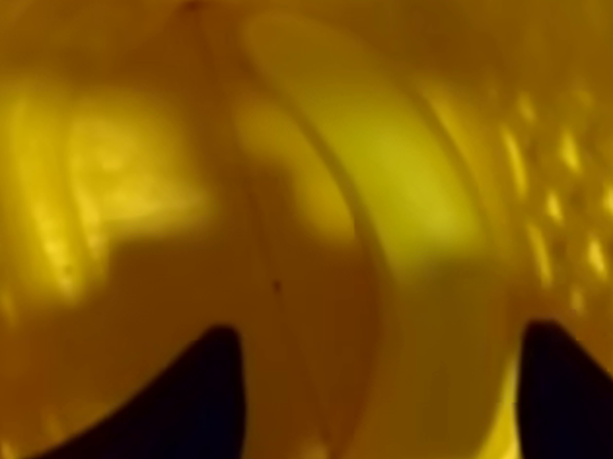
- depth at the banana located at (378, 212): 20.4 cm
- depth of the surface at (411, 269): 20.5 cm
- camera depth of the surface at (41, 397): 18.4 cm
- the banana located at (378, 212) distance from the surface at (154, 144): 6.3 cm
